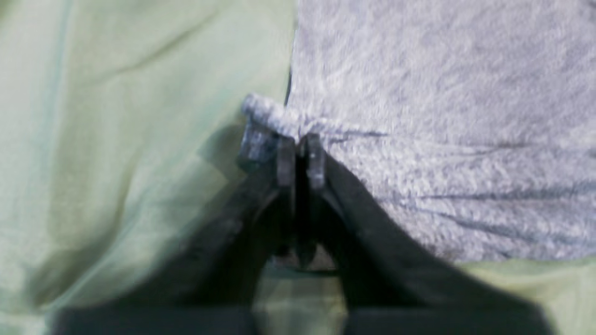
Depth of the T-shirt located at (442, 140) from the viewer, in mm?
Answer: 150
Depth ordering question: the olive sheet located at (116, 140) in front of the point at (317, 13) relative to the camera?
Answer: yes
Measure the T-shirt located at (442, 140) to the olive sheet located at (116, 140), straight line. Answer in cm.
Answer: 17.5
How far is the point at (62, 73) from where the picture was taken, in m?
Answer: 0.121
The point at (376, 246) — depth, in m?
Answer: 0.060
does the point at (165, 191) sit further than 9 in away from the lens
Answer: no
